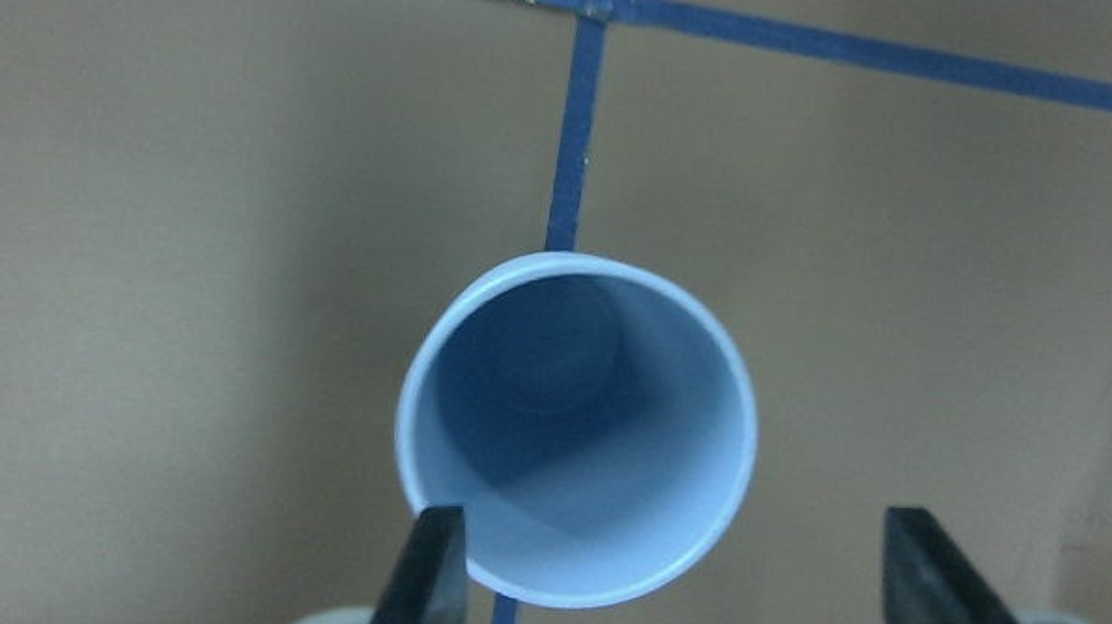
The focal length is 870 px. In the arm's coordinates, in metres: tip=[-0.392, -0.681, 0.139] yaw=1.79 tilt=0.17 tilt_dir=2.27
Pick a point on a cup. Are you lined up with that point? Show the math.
Cup: at (580, 406)
Spot straight below the gripper: (581, 389)
Offset right in the image ≈ 0.000 m
Offset up in the image ≈ -0.006 m
Image right, in the arm's axes = (cos(yaw), sin(yaw)) = (cos(1.79), sin(1.79)) = (-0.217, 0.976)
Image up, in the arm's axes = (-sin(yaw), cos(yaw)) = (-0.976, -0.217)
Move = offset right × image right + offset up × image up = 0.000 × (-0.217, 0.976) + (-0.006) × (-0.976, -0.217) = (0.006, 0.001) m
Goal = tip + move = (-0.392, -0.681) + (0.006, 0.001) = (-0.386, -0.680) m
Distance to move = √(0.006² + 0.001²) = 0.006 m
Lined up (within 0.02 m)? 0.006 < 0.02, so yes
